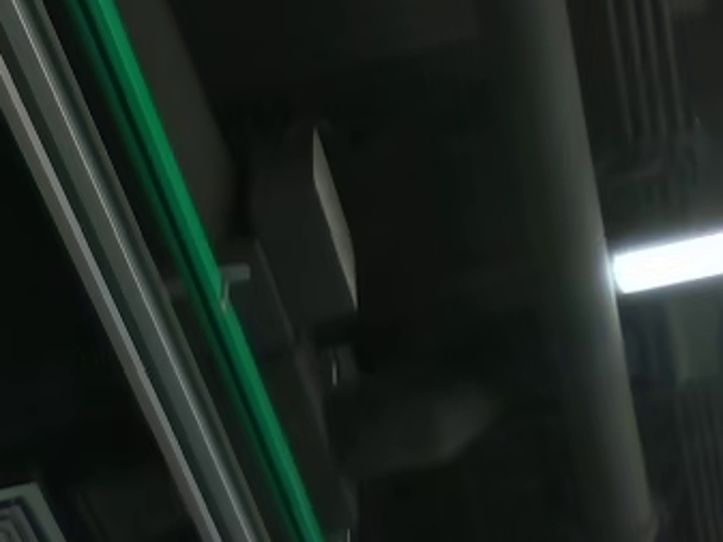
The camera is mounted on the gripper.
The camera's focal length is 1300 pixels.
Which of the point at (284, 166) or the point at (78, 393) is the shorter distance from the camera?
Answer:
The point at (284, 166).
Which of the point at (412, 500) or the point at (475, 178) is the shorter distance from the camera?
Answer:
The point at (475, 178).
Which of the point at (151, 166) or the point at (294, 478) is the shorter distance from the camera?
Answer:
The point at (151, 166).
